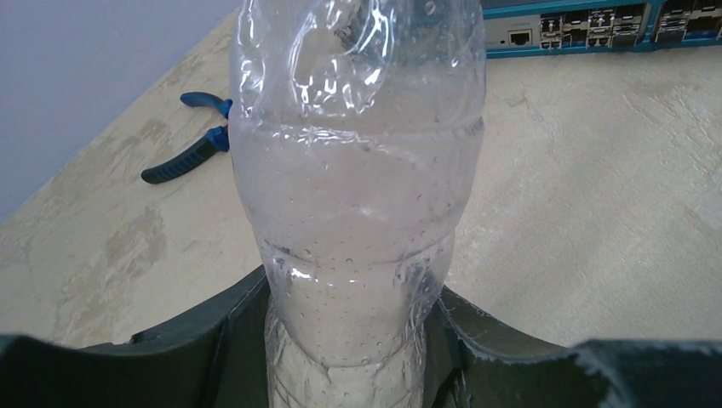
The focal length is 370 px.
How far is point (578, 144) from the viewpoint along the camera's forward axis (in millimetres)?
231

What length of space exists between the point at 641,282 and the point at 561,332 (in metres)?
0.05

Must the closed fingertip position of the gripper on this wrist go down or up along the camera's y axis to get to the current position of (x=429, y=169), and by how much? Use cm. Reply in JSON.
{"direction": "up", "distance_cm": 3.2}

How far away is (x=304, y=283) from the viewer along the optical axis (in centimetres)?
8.4

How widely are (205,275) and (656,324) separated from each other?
0.30m

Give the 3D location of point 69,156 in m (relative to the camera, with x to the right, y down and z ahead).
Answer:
(-0.415, -0.068, 0.509)

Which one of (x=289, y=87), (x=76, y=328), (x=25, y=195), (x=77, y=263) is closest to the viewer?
(x=289, y=87)

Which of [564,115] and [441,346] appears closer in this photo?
[441,346]

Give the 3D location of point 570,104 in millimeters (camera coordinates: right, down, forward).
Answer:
(138, -68, 245)

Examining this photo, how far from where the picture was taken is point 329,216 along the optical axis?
7.5 cm

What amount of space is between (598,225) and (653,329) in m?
0.06

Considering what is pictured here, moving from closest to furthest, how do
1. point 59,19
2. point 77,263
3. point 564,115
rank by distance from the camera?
point 564,115 → point 77,263 → point 59,19

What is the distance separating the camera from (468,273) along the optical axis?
220mm

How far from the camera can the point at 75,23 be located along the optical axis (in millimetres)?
440

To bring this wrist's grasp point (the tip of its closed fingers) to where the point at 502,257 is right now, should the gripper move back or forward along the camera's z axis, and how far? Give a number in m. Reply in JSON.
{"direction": "forward", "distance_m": 0.069}

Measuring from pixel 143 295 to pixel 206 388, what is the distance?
11.79 inches

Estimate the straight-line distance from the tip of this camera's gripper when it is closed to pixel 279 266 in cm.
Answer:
6.5

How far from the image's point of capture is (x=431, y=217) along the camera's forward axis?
0.08m

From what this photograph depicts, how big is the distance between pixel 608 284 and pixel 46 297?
50.0 centimetres

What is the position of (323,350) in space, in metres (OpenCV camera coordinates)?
(-0.011, 0.036, 0.092)

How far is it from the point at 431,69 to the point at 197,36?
22.01 inches

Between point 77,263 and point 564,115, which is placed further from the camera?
point 77,263

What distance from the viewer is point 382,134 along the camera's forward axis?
2.79 inches

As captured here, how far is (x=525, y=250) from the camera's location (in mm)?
214

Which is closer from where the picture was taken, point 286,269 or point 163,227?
point 286,269

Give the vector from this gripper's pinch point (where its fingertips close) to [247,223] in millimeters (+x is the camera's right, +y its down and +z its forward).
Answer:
(-94, -9, 165)

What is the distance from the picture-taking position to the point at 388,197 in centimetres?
7.5
